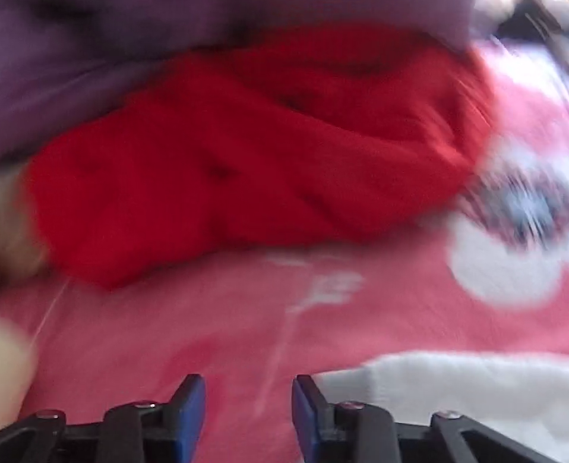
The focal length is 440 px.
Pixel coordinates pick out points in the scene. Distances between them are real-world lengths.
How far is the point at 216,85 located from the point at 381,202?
0.160 meters

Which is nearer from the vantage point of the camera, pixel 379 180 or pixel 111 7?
pixel 379 180

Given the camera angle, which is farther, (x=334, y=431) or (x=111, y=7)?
(x=111, y=7)

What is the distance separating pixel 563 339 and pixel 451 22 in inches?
10.51

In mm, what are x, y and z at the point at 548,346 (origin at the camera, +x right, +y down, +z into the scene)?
(153, 60, 214)

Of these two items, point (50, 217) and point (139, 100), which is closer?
point (50, 217)

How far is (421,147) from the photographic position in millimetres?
315

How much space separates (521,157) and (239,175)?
0.980 feet

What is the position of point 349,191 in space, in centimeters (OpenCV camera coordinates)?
(4.5, -2.9, 30.5)

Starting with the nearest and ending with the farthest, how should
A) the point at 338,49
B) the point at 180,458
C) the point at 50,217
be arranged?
the point at 180,458 < the point at 50,217 < the point at 338,49

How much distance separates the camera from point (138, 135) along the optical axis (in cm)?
32.4

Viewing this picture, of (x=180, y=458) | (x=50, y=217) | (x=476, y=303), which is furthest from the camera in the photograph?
(x=50, y=217)

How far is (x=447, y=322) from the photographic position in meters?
0.246

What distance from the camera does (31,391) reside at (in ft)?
0.807

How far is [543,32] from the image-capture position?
763 mm

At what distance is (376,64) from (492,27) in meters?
0.796

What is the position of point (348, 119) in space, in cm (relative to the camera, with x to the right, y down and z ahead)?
(4.9, -8.5, 32.7)

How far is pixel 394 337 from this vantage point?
9.57 inches

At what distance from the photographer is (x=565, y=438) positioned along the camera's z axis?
6.05 inches

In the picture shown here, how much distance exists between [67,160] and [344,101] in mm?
216

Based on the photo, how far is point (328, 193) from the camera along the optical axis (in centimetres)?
30.5

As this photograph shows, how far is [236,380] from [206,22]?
0.281 m

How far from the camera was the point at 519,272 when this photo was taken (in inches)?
10.73
